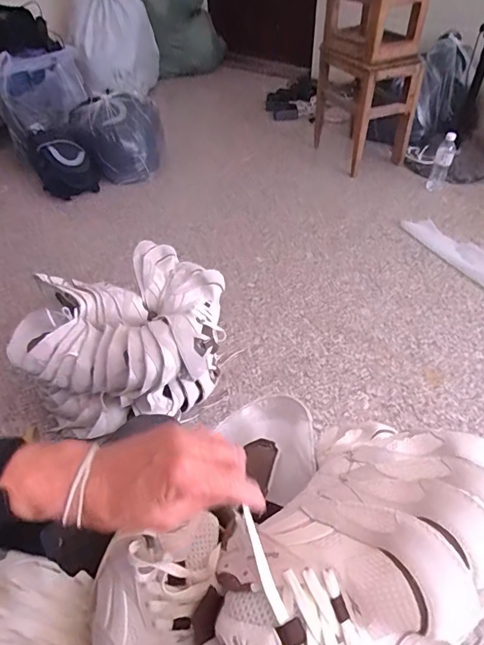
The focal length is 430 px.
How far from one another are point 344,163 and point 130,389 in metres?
1.347

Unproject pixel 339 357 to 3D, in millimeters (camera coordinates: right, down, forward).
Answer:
(252, 91, 1103)

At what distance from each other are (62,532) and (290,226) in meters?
1.260

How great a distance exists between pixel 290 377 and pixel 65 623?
2.449 ft

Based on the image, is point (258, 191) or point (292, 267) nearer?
point (292, 267)

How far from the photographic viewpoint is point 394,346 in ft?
3.691

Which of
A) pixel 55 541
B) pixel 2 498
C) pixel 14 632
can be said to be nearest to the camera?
pixel 2 498

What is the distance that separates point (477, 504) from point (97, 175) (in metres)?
1.526

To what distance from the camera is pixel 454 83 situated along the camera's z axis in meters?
1.788

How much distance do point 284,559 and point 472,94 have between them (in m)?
1.898

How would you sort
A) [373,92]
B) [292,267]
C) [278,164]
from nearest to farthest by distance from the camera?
[292,267] < [373,92] < [278,164]

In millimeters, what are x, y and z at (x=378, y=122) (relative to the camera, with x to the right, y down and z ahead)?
(506, -746, 1593)

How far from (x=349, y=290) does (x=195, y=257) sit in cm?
48.0

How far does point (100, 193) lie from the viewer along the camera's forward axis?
60.00 inches

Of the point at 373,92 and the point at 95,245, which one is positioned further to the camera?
the point at 373,92

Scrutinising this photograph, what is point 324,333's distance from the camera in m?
1.156

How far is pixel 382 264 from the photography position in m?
1.335

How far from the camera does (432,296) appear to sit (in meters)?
1.240

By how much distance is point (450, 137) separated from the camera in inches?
59.70

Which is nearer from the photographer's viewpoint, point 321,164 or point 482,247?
point 482,247

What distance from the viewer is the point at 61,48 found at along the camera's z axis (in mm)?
1380

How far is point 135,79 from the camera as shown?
196.0 cm

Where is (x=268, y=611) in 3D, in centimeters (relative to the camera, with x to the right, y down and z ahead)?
(1.8, 20.1, 29.8)
